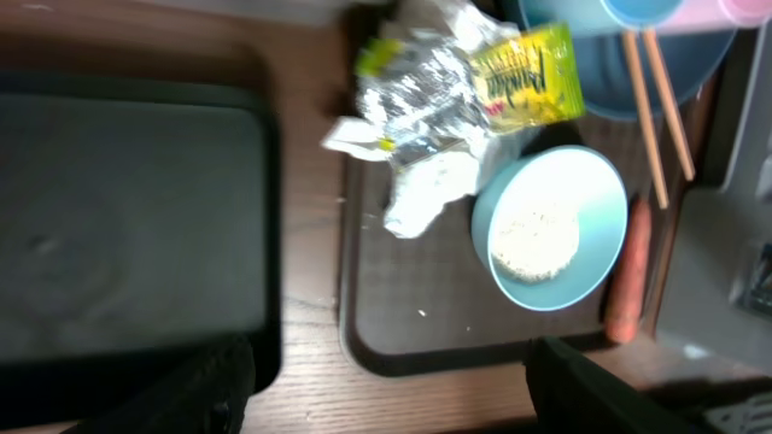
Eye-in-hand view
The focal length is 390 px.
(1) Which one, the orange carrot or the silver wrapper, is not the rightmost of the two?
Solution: the silver wrapper
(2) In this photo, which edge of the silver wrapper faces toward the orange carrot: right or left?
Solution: right
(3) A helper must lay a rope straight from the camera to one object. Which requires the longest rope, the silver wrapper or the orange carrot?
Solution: the orange carrot
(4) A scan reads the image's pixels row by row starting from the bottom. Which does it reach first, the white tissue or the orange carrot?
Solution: the orange carrot
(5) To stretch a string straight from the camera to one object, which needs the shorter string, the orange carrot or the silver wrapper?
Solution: the silver wrapper
